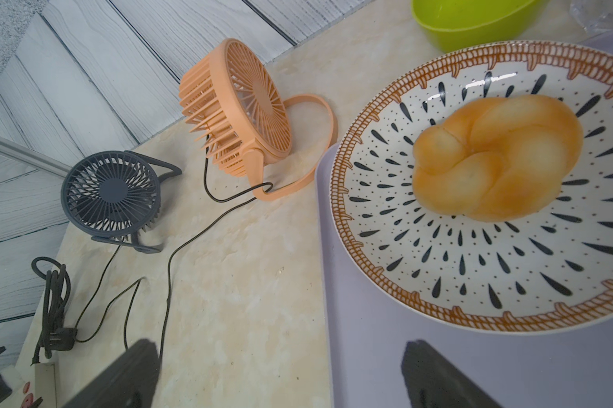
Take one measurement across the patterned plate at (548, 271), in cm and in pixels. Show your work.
Real size ≈ 19.3 cm
Edge pixels: (496, 43), (496, 330)
Size in the image = 330 - 43 = 287 px
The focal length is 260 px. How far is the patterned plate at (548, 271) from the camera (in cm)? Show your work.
Depth = focal length · real size / size in the image = 260 · 19.3 / 287 = 17.5 cm
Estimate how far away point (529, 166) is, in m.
0.158
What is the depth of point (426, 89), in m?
0.235
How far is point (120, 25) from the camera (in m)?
0.414
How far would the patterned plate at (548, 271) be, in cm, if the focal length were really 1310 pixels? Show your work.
Depth = focal length · real size / size in the image = 1310 · 19.3 / 287 = 88.1 cm
